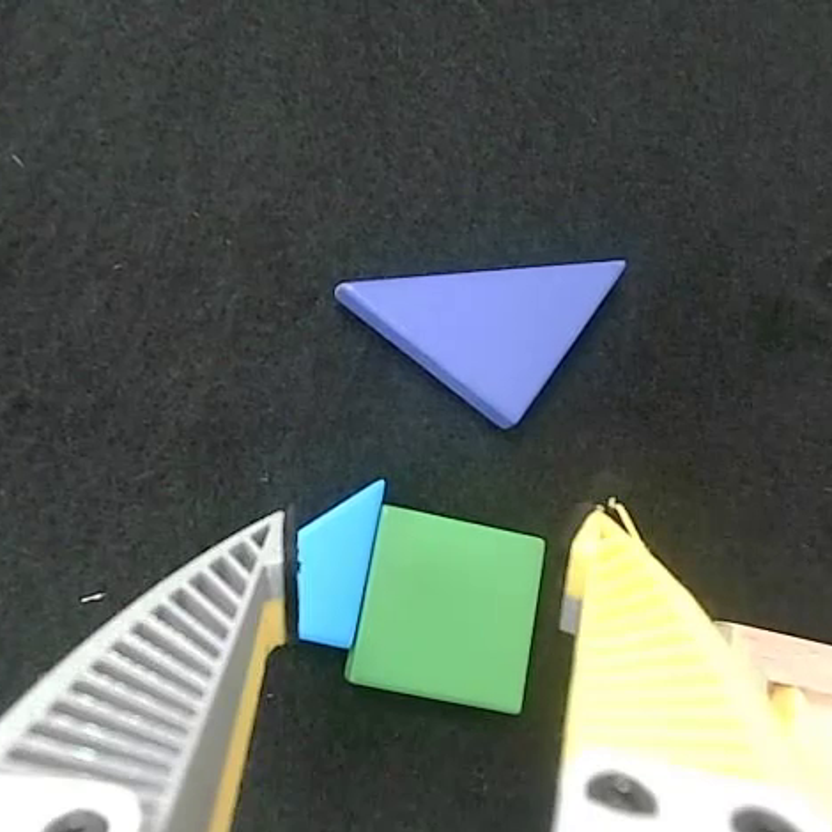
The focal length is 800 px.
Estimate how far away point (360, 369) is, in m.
0.172
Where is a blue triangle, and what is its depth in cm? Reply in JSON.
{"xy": [489, 330], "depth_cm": 17.0}
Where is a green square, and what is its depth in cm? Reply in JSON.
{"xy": [448, 606], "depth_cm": 15.7}
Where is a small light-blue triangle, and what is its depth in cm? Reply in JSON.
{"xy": [337, 563], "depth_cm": 15.5}
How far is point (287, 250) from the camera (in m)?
0.174
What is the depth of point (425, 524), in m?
0.159
